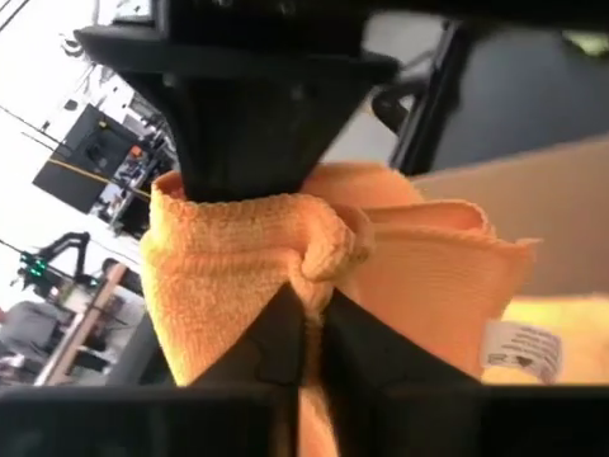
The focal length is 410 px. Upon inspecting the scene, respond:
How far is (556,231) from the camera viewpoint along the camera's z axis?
0.186 meters

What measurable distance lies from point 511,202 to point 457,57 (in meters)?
0.287

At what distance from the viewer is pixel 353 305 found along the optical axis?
90 mm

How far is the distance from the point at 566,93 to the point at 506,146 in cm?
4.7

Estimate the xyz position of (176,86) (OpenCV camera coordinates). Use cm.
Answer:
(-2.7, -3.0, 8.5)

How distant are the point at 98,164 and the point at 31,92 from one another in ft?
1.871

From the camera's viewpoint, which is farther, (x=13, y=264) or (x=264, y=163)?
(x=13, y=264)

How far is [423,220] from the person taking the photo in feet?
0.424

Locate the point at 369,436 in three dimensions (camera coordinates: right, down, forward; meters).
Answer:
(0.010, 0.032, 0.064)

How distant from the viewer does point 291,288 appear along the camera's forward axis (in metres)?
0.104

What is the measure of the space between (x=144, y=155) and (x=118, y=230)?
49.7 centimetres

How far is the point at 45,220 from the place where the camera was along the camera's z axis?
2.368 m

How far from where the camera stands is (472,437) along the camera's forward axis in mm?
39

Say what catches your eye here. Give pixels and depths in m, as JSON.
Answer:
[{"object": "orange cloth", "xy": [242, 279], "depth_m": 0.111}]

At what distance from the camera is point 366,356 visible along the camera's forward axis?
0.226 feet

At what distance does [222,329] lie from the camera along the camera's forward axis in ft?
0.369

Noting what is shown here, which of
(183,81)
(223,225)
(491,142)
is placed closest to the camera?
(183,81)

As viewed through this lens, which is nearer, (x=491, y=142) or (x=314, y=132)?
(x=314, y=132)
